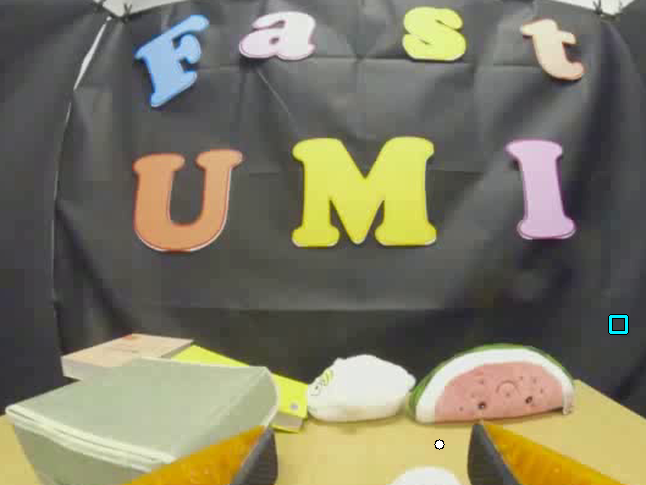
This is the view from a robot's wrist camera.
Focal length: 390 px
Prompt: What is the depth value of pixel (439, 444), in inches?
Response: 19.7 inches

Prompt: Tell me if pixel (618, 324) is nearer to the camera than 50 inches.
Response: yes

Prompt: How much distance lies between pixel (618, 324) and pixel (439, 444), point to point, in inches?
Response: 27.7 inches

